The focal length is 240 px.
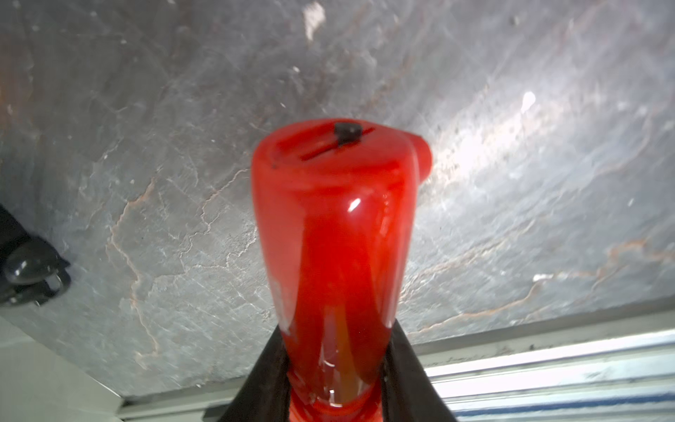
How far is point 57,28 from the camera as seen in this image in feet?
0.363

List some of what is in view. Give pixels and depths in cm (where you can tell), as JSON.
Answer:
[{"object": "tabletop", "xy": [146, 183], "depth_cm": 14.4}, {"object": "red flashlight", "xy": [336, 237]}, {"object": "plug", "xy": [346, 133]}]

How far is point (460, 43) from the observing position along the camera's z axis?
0.286 feet

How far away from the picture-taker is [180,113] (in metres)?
0.119

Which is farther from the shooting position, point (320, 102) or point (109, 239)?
point (109, 239)

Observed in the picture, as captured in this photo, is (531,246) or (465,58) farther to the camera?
(531,246)

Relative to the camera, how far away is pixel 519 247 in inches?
4.78

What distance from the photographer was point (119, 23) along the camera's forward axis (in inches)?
4.13

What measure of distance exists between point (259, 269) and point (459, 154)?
0.137 meters

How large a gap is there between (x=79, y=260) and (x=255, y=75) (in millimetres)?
220

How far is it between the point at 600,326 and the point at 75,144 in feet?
1.073

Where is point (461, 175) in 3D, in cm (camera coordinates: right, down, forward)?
(5.8, -1.1, 10.9)

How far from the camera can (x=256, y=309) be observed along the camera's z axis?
0.184 metres

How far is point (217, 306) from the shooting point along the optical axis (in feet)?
0.625

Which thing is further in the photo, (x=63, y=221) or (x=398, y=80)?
(x=63, y=221)

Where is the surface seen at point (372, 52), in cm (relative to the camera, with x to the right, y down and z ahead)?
(1.4, -5.5, 9.3)

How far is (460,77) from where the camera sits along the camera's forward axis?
0.303ft
